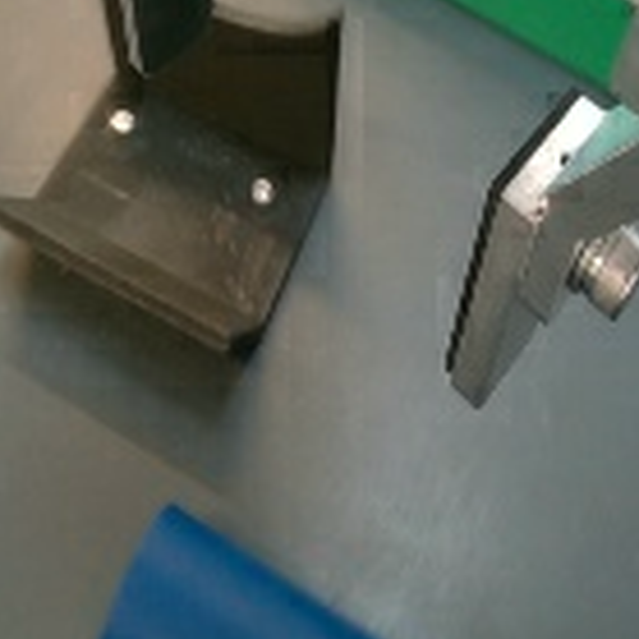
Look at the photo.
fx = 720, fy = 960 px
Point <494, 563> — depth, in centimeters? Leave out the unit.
27
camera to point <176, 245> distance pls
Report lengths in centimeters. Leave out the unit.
32
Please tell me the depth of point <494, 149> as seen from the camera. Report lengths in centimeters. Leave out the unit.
36
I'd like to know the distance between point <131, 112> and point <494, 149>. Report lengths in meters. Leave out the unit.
0.18
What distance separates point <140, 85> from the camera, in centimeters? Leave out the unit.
36
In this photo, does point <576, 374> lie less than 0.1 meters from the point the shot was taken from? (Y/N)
N.
